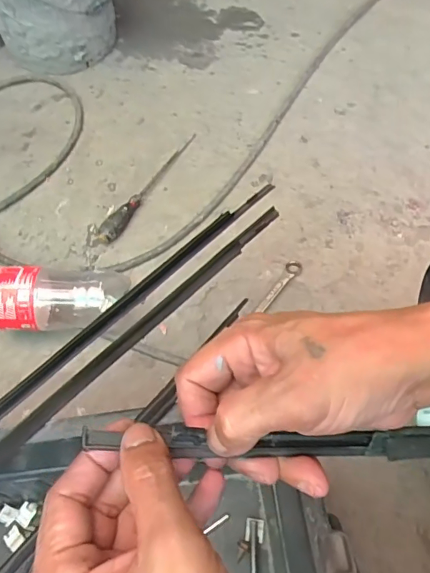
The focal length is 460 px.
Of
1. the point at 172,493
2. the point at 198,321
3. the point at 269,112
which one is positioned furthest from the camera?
the point at 269,112

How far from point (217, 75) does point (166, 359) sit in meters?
0.655

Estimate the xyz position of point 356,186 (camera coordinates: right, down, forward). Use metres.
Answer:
(0.260, -0.185, 0.846)

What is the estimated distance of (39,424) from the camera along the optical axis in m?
0.407

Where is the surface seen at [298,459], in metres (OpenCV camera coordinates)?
(0.042, 0.086, 0.230)

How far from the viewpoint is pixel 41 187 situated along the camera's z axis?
86.2 cm

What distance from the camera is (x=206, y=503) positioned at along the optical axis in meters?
0.230

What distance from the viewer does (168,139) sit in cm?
91.4

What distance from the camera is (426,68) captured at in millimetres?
1008

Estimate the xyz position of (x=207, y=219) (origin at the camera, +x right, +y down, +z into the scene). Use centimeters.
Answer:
(-1.3, -11.8, 80.9)

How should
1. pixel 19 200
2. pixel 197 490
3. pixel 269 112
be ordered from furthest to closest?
pixel 269 112 > pixel 19 200 > pixel 197 490

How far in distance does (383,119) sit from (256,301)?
49.9 cm

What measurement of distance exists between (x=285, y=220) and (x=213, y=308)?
0.214 meters

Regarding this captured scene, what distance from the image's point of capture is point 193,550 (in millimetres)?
171

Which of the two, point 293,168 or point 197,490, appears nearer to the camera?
point 197,490

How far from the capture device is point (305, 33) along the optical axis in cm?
106.3

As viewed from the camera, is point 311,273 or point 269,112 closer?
point 311,273

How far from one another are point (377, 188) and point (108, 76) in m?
0.621

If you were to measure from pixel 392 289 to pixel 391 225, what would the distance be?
0.428ft

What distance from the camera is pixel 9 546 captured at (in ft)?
1.786

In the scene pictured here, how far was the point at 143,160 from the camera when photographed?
0.891 metres

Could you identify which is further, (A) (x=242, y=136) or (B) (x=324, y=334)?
(A) (x=242, y=136)

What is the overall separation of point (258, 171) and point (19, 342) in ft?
1.701
